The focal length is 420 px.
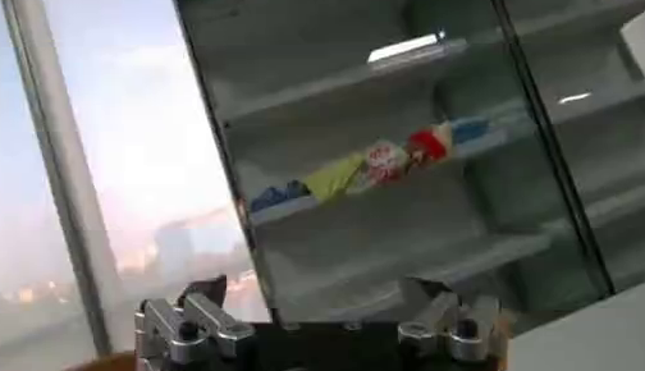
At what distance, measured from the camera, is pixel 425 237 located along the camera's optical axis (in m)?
1.711

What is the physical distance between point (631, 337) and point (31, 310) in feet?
6.404

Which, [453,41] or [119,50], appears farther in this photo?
[119,50]

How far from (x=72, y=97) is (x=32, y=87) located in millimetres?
181

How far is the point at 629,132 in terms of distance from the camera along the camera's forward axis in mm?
1872

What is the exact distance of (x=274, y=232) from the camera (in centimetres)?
161.5

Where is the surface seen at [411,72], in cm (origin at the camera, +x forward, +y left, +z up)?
(150.0, -30.8, 39.7)

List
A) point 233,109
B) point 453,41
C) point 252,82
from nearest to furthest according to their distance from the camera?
point 233,109 → point 453,41 → point 252,82

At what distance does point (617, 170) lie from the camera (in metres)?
1.852

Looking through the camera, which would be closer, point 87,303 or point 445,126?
point 445,126

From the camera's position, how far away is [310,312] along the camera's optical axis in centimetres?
135.9

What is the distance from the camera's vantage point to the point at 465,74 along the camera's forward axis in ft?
5.265

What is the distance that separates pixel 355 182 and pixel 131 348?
1188mm

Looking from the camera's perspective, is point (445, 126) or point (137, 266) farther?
point (137, 266)

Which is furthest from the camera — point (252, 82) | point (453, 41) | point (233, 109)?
point (252, 82)

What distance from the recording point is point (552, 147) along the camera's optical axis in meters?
1.331

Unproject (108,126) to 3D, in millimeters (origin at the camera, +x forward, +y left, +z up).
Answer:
(1745, 925, 257)

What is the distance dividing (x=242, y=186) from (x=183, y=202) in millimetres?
315

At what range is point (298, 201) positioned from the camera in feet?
4.218

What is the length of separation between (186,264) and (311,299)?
23.70 inches

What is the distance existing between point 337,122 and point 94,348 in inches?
53.94

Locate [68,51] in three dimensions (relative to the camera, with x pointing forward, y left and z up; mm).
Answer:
(1739, 1106, 583)

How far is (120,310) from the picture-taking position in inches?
66.86
